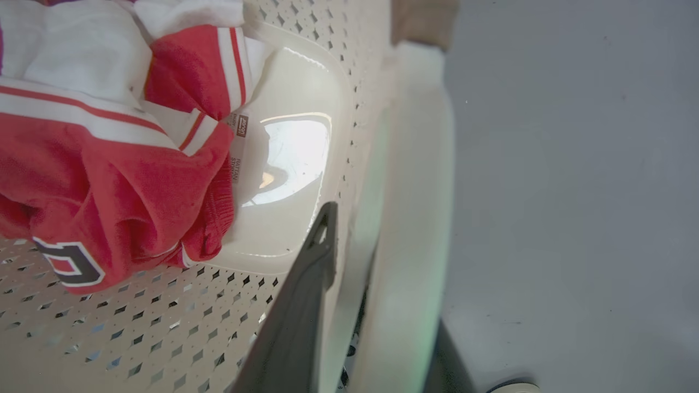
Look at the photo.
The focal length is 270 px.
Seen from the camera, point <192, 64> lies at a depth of 20 centimetres.
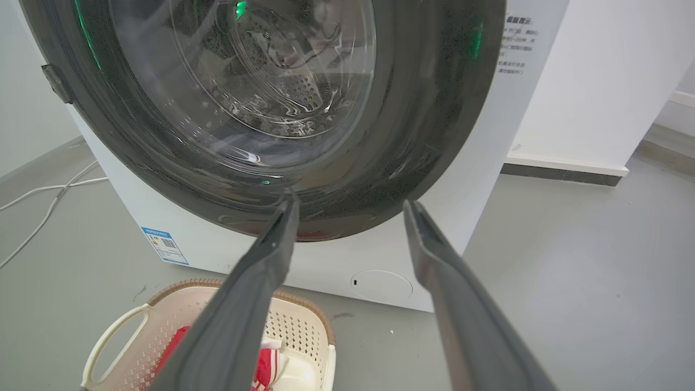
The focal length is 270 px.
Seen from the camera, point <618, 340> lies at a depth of 50 centimetres.
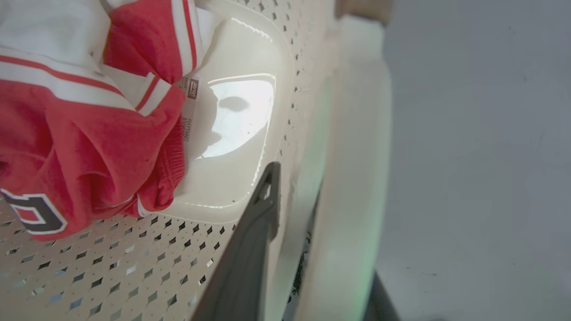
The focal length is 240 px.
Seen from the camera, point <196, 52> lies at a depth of 21 centimetres.
